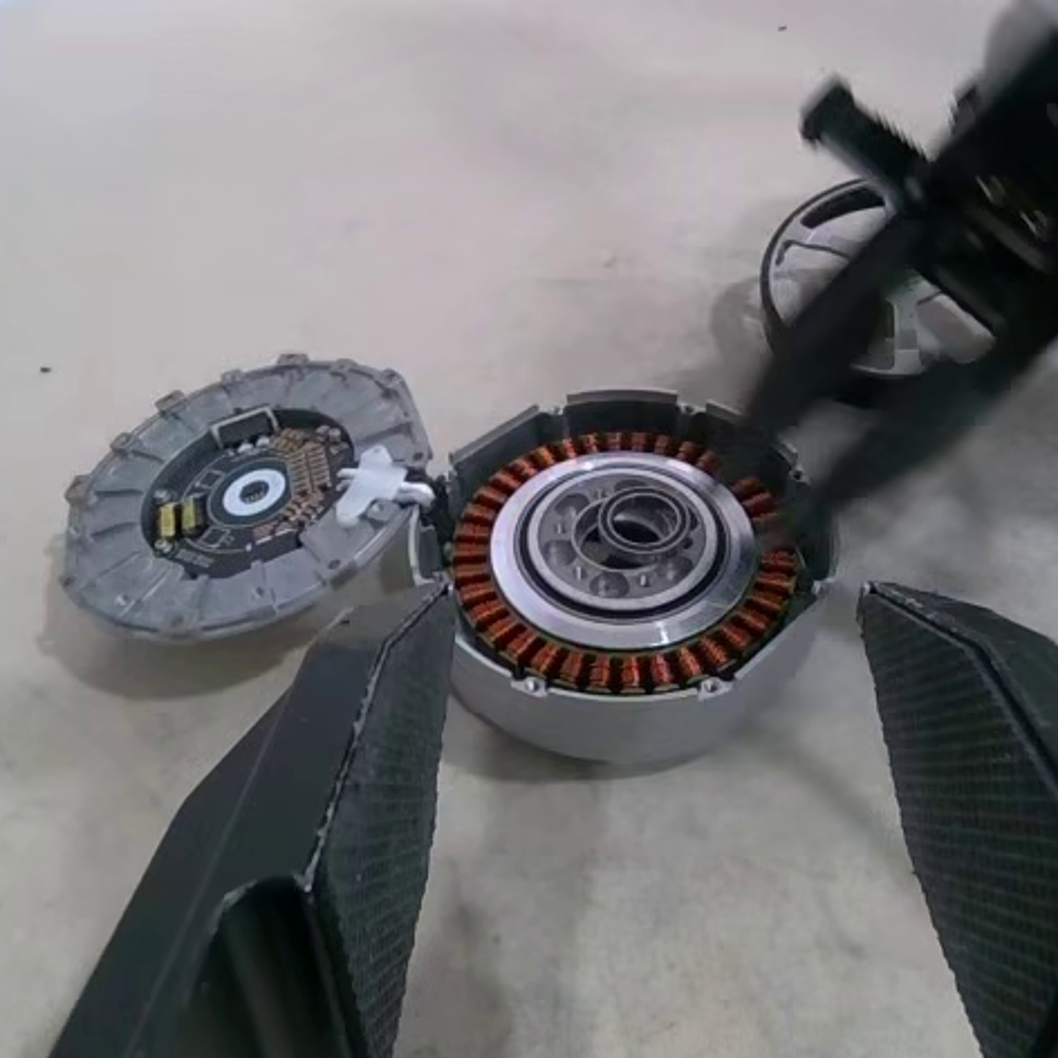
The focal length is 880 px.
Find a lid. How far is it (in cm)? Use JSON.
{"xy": [263, 483], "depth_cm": 21.8}
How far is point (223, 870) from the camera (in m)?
0.061
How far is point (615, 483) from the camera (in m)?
0.208
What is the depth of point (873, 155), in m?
0.187
